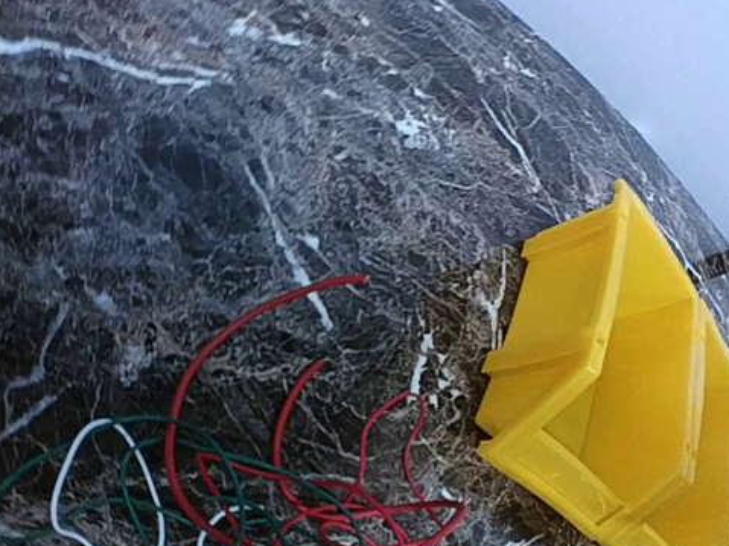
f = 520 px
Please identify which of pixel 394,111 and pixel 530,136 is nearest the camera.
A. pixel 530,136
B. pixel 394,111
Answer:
B
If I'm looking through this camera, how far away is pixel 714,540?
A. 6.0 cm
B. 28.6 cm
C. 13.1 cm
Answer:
B
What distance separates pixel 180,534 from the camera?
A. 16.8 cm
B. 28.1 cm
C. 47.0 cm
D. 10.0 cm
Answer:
A
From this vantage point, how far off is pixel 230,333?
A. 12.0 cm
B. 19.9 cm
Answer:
B
